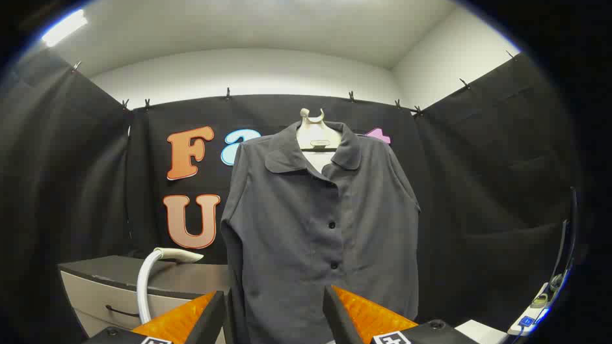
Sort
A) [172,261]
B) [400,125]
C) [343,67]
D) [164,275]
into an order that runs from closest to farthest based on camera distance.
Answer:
[164,275]
[172,261]
[400,125]
[343,67]

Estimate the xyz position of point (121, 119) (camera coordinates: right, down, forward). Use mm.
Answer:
(-1118, -453, 937)

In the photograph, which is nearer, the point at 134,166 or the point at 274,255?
the point at 274,255

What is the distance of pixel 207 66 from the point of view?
187.8 cm

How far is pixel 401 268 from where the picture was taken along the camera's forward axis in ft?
1.316

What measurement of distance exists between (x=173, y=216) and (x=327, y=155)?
934 mm

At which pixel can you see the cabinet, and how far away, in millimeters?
(113, 288), 269 millimeters

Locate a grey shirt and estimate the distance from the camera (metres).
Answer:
(321, 236), 0.432 metres

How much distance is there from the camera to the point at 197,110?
1168 millimetres

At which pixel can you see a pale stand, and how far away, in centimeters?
(318, 133), 57.2 centimeters

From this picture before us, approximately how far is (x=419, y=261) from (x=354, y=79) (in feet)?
7.440

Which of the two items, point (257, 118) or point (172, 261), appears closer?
point (172, 261)

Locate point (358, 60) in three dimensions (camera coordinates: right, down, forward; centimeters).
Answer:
(78.0, -178.9, 251.1)

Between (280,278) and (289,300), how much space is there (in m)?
0.060

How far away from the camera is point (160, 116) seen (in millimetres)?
1106

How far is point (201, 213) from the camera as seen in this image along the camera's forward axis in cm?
100.8

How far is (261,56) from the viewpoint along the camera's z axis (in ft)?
6.910

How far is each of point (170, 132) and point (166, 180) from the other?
0.349 m

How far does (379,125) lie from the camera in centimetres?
133.6

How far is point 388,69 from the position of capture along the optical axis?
2.592 m
